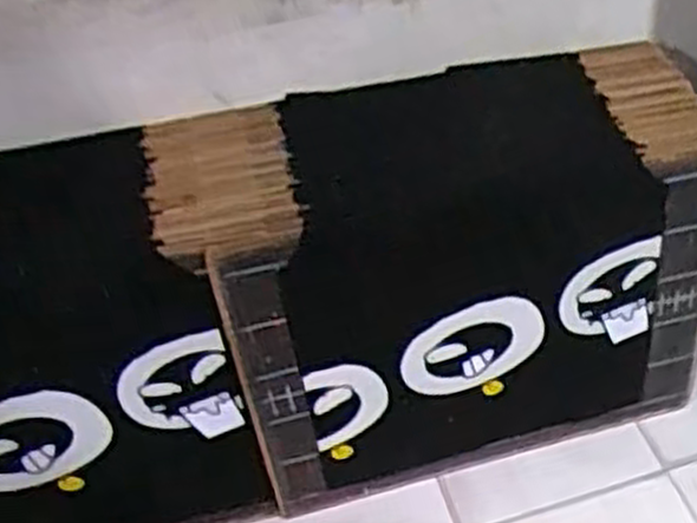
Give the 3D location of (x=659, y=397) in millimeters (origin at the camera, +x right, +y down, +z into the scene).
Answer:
(594, 257, 1695)

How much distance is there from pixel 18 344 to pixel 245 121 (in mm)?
473

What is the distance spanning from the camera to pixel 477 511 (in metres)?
1.59

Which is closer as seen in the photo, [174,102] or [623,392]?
[174,102]

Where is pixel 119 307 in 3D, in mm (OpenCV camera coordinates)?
(-323, 69, 1390)

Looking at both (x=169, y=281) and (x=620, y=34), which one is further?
(x=620, y=34)

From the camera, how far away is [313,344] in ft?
4.69

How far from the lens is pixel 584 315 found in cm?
151.3

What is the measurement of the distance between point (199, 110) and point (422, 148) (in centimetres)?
35.2

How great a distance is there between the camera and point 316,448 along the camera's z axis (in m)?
1.56

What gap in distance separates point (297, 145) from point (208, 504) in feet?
2.06

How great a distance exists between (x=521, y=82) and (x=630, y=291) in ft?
1.28

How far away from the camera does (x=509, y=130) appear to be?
1.46 meters

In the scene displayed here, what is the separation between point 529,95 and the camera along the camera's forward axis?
1.52 meters

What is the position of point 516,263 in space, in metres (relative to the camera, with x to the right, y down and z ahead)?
(0.264, 0.003, 1.438)

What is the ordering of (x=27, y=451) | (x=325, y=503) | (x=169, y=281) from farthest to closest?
(x=325, y=503) → (x=27, y=451) → (x=169, y=281)

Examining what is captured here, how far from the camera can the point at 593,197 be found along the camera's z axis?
4.724ft

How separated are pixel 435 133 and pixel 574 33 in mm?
302

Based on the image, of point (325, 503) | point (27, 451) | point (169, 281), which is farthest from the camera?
point (325, 503)

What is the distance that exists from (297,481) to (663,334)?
698mm

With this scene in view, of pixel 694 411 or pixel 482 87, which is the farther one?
pixel 694 411

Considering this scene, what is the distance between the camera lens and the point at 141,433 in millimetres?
1496

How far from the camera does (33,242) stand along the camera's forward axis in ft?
4.42
